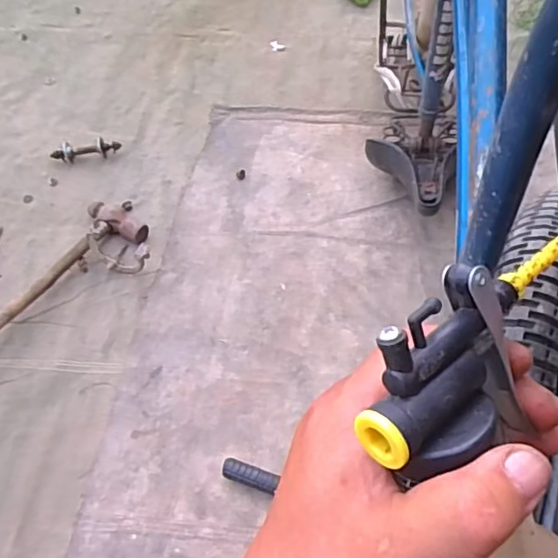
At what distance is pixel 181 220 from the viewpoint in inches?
43.32

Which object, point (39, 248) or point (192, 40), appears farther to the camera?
point (192, 40)

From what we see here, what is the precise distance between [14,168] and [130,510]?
712 mm

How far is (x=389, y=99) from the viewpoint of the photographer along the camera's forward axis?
1.095m

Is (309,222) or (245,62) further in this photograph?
(245,62)

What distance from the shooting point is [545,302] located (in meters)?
0.357

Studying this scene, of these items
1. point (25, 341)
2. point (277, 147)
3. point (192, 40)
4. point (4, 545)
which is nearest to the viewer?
point (4, 545)

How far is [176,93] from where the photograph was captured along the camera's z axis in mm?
1283

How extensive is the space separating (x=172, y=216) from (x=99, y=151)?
0.201 m

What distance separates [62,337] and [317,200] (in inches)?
20.07

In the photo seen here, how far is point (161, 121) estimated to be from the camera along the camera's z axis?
1238 mm

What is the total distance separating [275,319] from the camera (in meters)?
0.952

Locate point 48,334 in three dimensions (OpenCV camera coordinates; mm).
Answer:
(-375, 91, 976)

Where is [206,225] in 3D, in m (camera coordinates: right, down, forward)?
(-0.132, -0.097, 1.089)

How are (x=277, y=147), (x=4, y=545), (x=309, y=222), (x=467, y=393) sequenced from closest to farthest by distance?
(x=467, y=393) → (x=4, y=545) → (x=309, y=222) → (x=277, y=147)

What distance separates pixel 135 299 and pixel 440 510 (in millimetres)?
890

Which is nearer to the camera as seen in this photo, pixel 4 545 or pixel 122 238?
pixel 4 545

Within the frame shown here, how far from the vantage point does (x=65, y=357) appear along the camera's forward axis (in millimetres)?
959

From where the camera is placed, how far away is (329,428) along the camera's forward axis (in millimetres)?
206

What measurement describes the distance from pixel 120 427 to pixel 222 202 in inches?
18.18

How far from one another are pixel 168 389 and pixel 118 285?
22.6cm

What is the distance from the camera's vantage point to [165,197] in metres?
1.136

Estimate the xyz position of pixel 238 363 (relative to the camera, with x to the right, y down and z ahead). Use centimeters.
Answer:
(-6.2, 13.2, 91.5)
